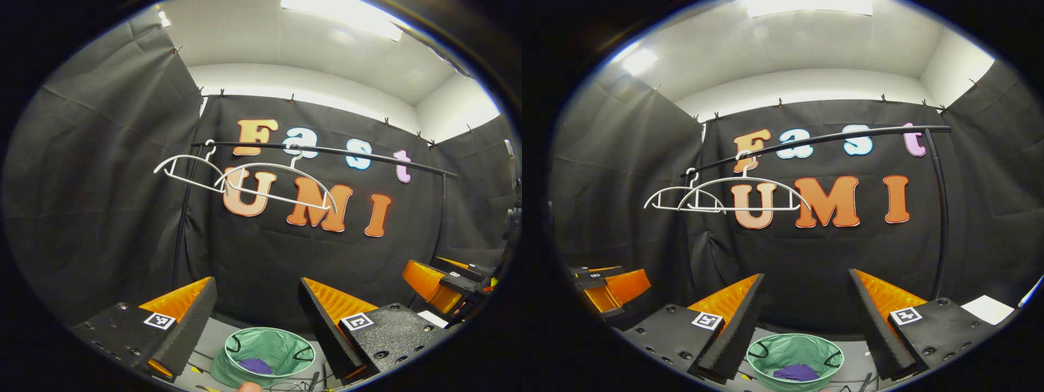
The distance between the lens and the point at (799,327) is 98.0 centimeters.
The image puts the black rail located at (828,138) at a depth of 39.7 centimeters.
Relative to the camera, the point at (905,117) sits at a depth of 89.5 centimeters.
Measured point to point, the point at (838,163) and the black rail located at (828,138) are 63.5 centimeters apart.
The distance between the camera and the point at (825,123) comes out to 104.7 centimeters.
